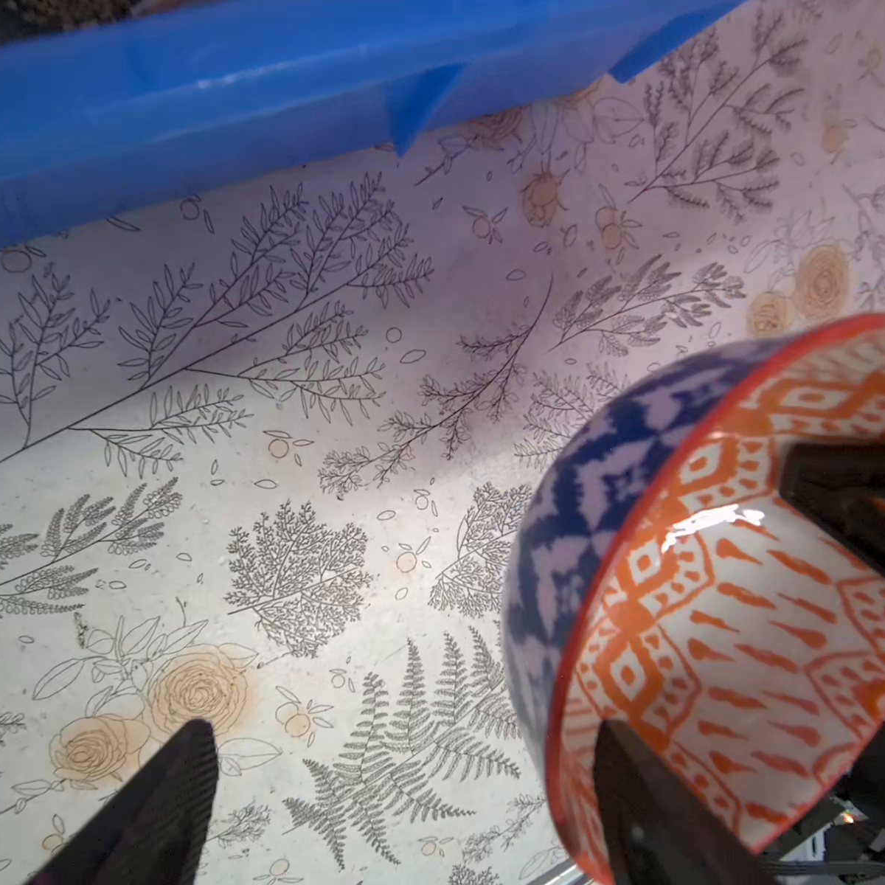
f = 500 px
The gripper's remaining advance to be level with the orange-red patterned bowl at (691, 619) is 53 millimetres.
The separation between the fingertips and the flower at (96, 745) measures 165 millimetres.
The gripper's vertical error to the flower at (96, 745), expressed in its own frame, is 91 millimetres down.
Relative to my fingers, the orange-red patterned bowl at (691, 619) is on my right.
